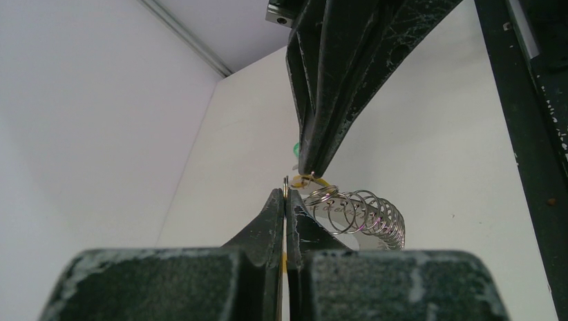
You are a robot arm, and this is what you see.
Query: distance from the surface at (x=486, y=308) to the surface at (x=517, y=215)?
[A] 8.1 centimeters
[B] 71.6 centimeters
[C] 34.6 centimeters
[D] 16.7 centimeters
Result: C
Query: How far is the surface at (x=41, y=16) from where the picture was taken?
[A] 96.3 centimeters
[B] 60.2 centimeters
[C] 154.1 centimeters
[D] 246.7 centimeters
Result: B
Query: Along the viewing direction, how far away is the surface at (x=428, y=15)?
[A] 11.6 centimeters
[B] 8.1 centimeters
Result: A
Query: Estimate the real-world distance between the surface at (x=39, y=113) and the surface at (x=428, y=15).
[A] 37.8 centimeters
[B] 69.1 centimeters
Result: B
